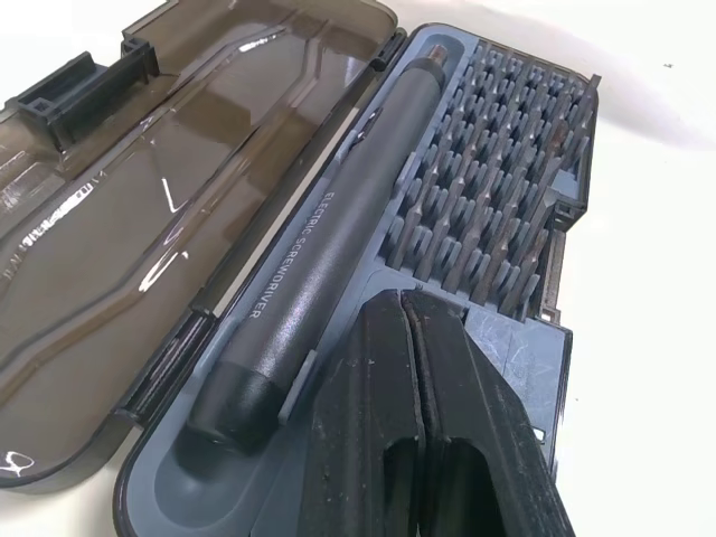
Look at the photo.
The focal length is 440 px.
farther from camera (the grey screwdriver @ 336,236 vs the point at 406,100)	The point at 406,100
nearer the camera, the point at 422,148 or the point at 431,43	The point at 422,148
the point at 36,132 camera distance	14.0 cm
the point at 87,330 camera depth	10.7 cm
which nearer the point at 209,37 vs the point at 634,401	The point at 634,401
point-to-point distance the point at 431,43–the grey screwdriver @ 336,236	11.5 cm
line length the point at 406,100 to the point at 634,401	13.1 cm
